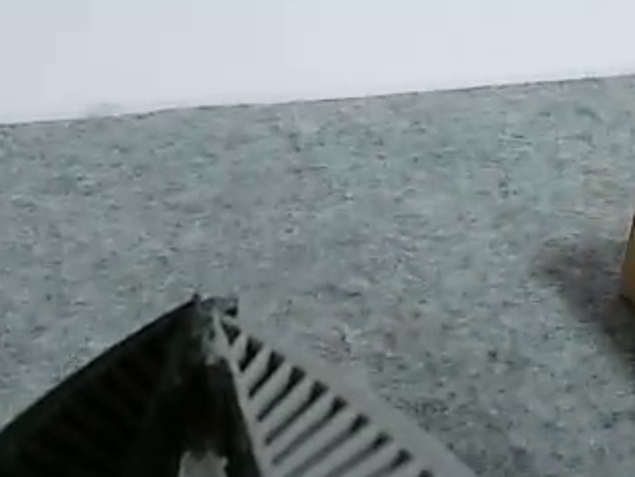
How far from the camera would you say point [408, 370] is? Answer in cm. 31.8 cm from the camera.
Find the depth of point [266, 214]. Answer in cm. The depth is 39.4 cm.
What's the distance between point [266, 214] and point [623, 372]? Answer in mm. Looks like 155 mm.
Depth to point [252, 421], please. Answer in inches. 4.2 in, roughly.
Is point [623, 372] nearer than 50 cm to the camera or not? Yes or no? Yes
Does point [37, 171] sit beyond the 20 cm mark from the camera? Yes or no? Yes
